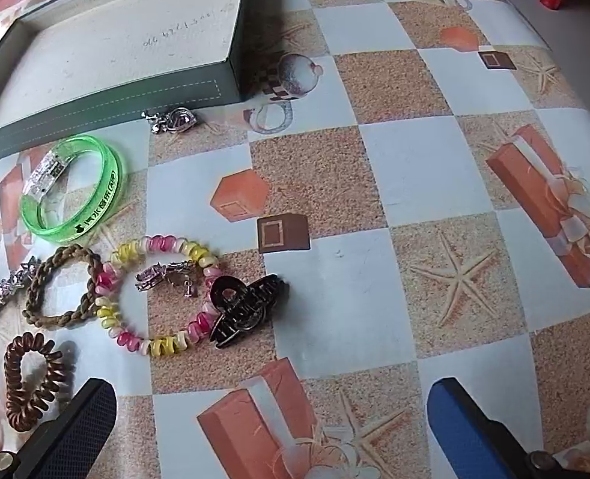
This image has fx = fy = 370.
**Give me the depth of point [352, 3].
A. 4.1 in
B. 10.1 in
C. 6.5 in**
B.

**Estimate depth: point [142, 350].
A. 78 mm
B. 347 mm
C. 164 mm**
C.

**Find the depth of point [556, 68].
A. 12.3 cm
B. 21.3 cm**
B.

